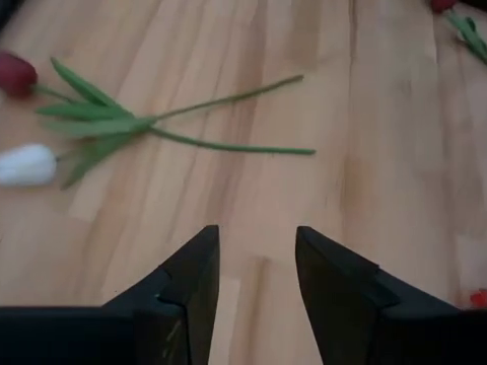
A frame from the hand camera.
### On a round trip from its current spot to the maroon tulip at (x=10, y=73) and back, does the gripper's return leg head left in the camera view?
1) no
2) yes
1

### To get farther from the maroon tulip at (x=10, y=73), which way should the gripper slide sideways in the camera's view, left or right?
1) right
2) left
1

### With y measured downward from the top of the image, whose center has the higher y number, the white tulip at (x=22, y=164) or the maroon tulip at (x=10, y=73)?
1) the white tulip
2) the maroon tulip
1

### If the gripper ignored the item closer to the image's bottom edge, which of the white tulip at (x=22, y=164) or the maroon tulip at (x=10, y=73) would it pick?
1) the maroon tulip
2) the white tulip
1

